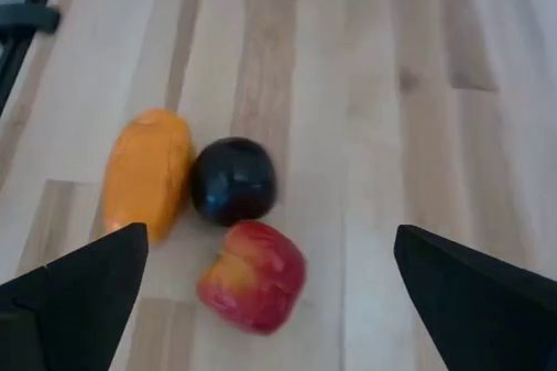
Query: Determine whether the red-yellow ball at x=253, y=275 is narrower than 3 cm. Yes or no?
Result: No
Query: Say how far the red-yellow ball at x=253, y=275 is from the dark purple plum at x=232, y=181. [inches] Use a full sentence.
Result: The segment joining the red-yellow ball at x=253, y=275 and the dark purple plum at x=232, y=181 has a length of 2.2 in.
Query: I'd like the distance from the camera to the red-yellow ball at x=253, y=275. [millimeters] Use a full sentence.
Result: The camera sees the red-yellow ball at x=253, y=275 at a depth of 193 mm.
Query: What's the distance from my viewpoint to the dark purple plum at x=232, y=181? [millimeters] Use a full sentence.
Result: Along the camera's viewing axis, the dark purple plum at x=232, y=181 is 214 mm out.
